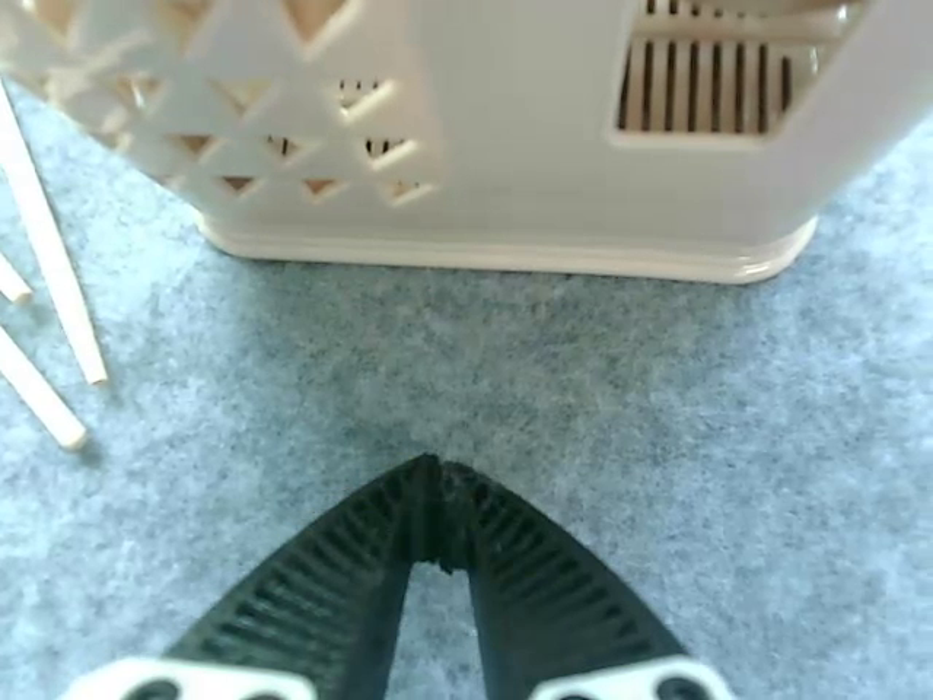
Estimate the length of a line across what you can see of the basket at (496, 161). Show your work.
True span ≈ 12.4 cm
Edges: (98, 141), (898, 141)
Apparent span = 898 - 98 = 800 px
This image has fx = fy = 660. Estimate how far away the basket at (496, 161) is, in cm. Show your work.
Distance from the camera = focal length × true span / apparent span = 660 × 12.4 / 800 = 10.2 cm
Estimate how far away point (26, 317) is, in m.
0.16
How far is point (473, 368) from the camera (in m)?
0.15
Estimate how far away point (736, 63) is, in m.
0.15
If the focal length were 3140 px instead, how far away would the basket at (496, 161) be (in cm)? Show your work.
Distance from the camera = focal length × true span / apparent span = 3140 × 12.4 / 800 = 48.7 cm
